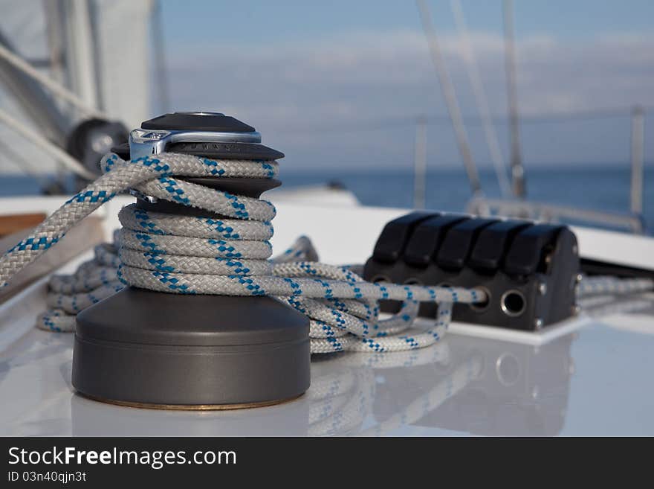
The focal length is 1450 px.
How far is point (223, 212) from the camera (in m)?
0.827
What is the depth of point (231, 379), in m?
0.802
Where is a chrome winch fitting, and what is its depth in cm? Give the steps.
Pixel: (192, 324)
Endpoints: (186, 408), (206, 114)
Size in the image = sqrt((206 - 186)**2 + (408 - 114)**2) = 295 px
True size ~ 16.5 cm
Distance = focal length * true size / size in the image = 1450 * 16.5 / 295 = 81.1 cm
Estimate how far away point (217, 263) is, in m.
0.830
